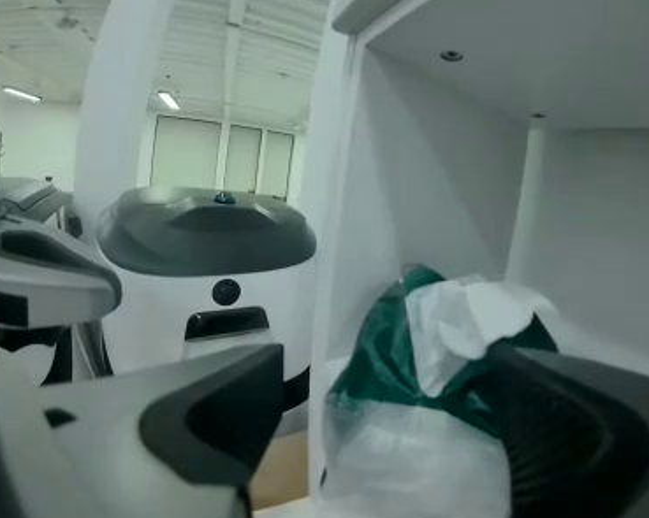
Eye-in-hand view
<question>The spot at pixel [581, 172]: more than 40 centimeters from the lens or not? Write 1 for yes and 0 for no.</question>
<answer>0</answer>
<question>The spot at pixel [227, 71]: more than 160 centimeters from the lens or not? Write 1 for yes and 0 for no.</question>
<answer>1</answer>
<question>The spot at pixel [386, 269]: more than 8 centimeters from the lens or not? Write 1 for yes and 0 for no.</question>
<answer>1</answer>
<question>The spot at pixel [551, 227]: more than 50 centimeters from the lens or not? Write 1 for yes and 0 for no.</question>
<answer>0</answer>
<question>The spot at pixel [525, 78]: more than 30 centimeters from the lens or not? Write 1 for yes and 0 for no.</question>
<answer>0</answer>
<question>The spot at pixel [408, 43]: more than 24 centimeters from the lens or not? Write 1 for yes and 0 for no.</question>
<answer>0</answer>
